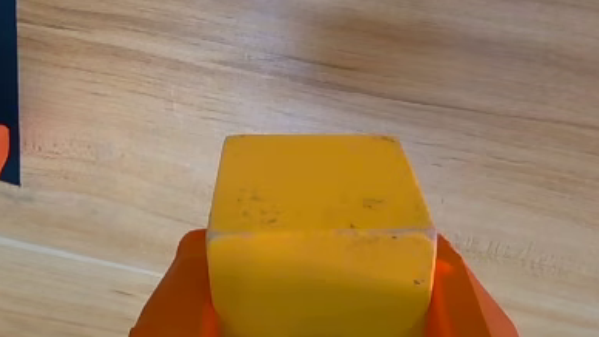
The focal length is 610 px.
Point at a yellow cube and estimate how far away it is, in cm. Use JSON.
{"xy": [321, 238], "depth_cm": 11.0}
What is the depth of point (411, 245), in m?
0.110
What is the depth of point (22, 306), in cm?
28.0
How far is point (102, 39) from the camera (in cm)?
21.8
